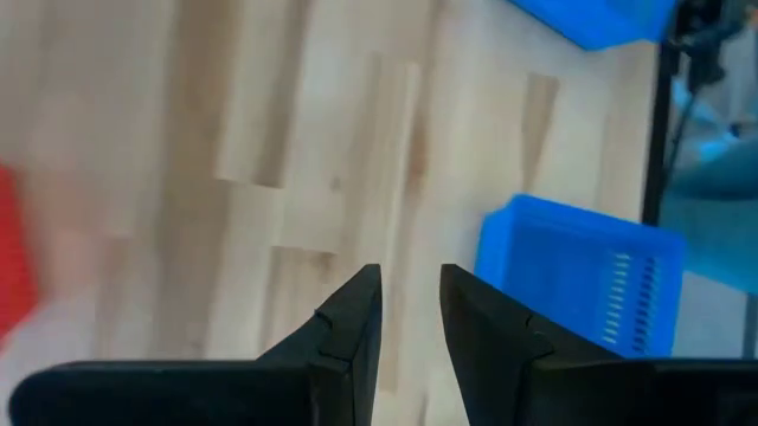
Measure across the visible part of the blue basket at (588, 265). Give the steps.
Actual size ≈ 16.5 cm
Opposite edges: (478, 251), (678, 302)
Apparent size = √((678 - 478)² + (302 - 251)²) = 206 px
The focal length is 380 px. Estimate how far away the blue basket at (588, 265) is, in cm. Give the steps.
Depth = focal length × actual size / apparent size = 380 × 16.5 / 206 = 30.4 cm
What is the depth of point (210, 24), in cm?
26.1
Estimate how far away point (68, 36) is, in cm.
24.0
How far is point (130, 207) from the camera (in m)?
0.248
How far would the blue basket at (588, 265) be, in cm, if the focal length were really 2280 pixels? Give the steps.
Depth = focal length × actual size / apparent size = 2280 × 16.5 / 206 = 182.6 cm
